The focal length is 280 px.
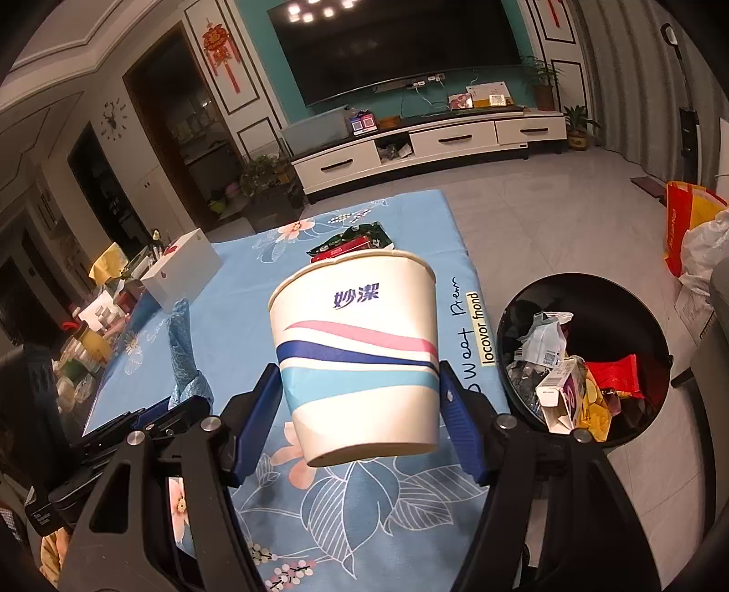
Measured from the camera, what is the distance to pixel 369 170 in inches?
70.88

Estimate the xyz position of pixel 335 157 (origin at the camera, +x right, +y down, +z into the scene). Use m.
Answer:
(-0.175, -0.949, 1.748)

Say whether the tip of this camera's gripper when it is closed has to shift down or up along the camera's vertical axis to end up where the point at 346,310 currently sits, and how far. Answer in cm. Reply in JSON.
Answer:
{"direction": "up", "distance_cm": 3.1}

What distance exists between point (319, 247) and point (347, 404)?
0.38 meters

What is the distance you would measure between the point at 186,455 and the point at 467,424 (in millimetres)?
84

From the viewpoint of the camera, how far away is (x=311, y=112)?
5.835 ft

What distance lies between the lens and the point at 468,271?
0.36m

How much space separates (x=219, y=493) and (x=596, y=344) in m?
0.43

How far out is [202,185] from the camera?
2.83 meters

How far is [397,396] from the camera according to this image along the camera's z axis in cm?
9.2

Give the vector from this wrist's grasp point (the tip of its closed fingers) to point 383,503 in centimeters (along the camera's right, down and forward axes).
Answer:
(1.8, 13.8, 6.0)

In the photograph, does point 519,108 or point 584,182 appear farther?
point 519,108

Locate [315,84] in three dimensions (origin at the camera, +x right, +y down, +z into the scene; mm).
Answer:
(-327, -1529, 1589)

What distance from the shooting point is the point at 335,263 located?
125 mm

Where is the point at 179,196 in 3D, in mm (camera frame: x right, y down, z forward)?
(-1872, -1038, 2330)

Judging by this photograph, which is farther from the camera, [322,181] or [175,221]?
[175,221]

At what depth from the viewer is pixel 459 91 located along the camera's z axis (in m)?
1.56

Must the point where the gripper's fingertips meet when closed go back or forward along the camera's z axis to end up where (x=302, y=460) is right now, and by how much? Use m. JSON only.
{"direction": "forward", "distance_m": 0.112}

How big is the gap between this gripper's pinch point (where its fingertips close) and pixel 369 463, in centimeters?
14.7

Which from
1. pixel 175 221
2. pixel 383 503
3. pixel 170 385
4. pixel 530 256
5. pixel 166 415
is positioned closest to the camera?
pixel 166 415

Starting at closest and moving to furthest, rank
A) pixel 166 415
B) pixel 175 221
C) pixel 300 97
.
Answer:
pixel 166 415 → pixel 300 97 → pixel 175 221

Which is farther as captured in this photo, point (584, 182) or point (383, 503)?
point (584, 182)

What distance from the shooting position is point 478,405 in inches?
3.27

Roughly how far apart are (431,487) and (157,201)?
10.914 feet

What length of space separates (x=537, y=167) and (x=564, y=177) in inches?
9.04

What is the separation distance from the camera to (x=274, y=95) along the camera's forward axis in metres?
1.68

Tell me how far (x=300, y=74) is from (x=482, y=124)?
4.357 ft
